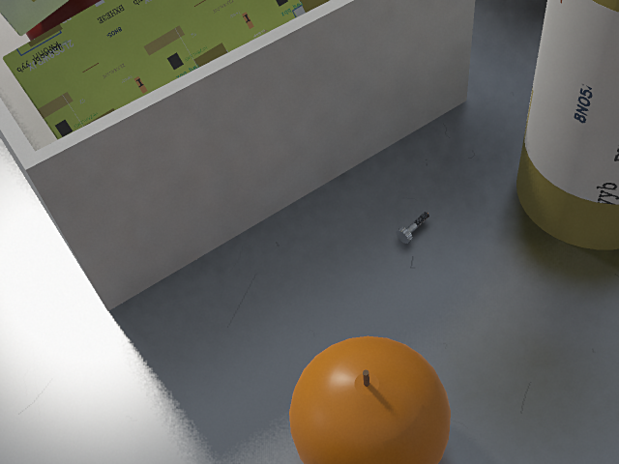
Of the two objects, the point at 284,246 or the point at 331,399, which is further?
the point at 284,246

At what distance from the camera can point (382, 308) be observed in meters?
0.426

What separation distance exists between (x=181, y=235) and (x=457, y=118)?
0.193 m

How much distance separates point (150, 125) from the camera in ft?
1.216

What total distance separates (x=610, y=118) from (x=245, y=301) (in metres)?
0.209

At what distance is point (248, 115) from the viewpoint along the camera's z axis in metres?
0.404

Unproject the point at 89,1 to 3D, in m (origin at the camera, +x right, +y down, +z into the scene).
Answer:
(-0.146, -0.153, 0.526)

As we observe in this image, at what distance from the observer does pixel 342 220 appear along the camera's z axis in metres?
0.464

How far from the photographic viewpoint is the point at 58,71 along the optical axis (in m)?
0.400

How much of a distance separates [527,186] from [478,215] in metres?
0.033

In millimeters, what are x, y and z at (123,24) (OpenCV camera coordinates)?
(-95, -106, 406)

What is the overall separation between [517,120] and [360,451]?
0.861 feet

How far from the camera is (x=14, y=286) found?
458mm

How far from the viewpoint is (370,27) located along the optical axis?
41.5cm

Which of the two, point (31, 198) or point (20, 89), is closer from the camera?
point (31, 198)

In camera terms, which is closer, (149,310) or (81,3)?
(149,310)

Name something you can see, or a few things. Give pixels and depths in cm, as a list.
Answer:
- bolt (407, 231): 44.3 cm

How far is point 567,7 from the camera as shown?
1.114ft
